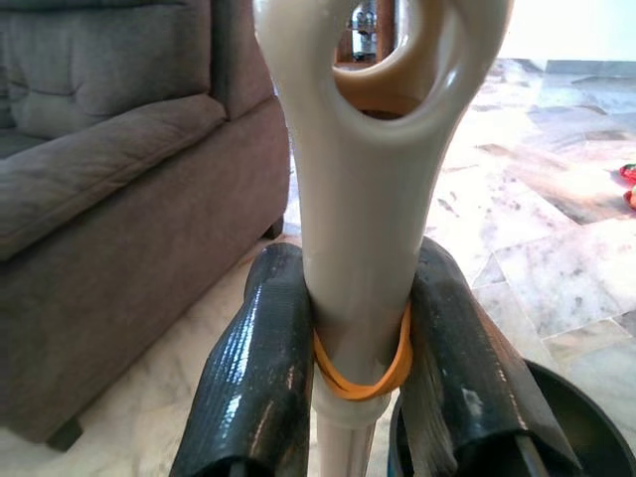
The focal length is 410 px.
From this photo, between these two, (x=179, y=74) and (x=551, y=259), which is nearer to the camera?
(x=179, y=74)

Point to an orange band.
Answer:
(366, 389)

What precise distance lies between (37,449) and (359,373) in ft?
3.549

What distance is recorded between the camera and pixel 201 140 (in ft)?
2.891

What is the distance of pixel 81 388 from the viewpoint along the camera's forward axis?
0.802 meters

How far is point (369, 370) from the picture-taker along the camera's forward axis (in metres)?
0.082

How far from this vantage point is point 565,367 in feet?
2.871

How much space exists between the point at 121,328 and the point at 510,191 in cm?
126.6

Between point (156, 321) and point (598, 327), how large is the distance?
1.014 meters

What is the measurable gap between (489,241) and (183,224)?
2.856 ft

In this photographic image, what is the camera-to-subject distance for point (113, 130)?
78.9 centimetres

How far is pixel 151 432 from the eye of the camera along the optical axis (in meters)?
0.864

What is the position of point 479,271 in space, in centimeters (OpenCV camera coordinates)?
(43.7, 9.4, 112.4)

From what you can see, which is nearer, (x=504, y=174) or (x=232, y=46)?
(x=232, y=46)

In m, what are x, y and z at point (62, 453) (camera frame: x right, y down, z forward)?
(-0.544, 0.454, 0.855)

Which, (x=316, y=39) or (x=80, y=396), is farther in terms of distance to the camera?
(x=80, y=396)

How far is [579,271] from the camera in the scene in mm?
1087

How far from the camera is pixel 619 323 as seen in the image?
94.7 cm
